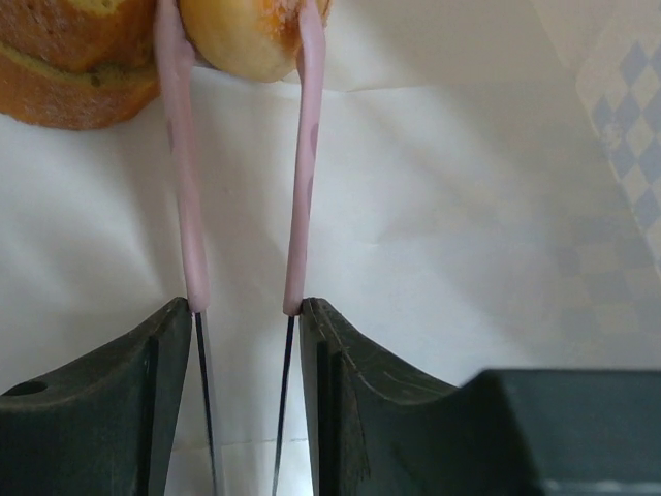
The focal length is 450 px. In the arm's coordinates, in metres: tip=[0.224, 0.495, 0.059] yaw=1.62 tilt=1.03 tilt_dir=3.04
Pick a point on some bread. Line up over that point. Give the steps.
Bread: at (90, 102)
Where the gripper would land: (232, 305)
Gap right in the image ≈ -0.052 m
Gap up in the image ≈ 0.069 m
Image right, in the arm's axes = (cos(yaw), sin(yaw)) = (cos(1.62), sin(1.62)) = (-0.049, 0.999)
Image up, in the arm's axes = (-sin(yaw), cos(yaw)) = (-0.999, -0.049)
Move = gap right × image right + gap up × image up = -0.052 × (-0.049, 0.999) + 0.069 × (-0.999, -0.049) = (-0.066, -0.055) m
New position = tip + move = (0.224, 0.495) + (-0.066, -0.055) = (0.158, 0.440) m
Distance to move = √((-0.066)² + (-0.055)²) = 0.086 m
Lined up before moving (within 0.02 m)? 0.086 ≥ 0.02, so no
